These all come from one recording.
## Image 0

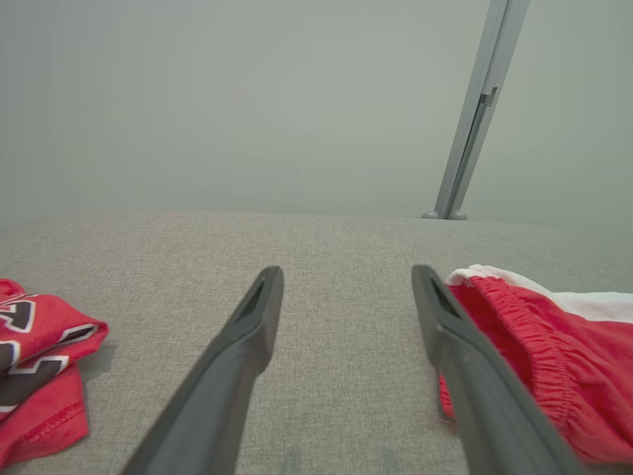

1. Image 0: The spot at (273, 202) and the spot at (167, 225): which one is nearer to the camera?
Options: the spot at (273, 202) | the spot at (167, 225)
the spot at (167, 225)
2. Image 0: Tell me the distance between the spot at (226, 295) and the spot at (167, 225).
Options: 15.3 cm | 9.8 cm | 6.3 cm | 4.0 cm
15.3 cm
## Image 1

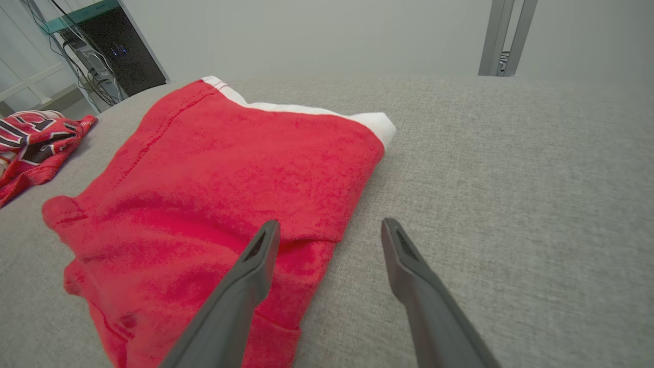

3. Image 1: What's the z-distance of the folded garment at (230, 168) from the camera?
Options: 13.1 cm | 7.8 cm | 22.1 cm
13.1 cm
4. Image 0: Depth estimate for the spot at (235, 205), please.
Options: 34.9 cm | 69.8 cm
69.8 cm
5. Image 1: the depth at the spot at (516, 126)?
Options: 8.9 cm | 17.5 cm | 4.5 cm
17.5 cm
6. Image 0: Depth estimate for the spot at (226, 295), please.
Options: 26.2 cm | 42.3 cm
26.2 cm
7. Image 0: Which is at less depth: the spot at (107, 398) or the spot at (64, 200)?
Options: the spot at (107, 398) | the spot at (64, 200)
the spot at (107, 398)
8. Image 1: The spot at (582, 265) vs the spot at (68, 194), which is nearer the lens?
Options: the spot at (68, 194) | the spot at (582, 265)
the spot at (582, 265)
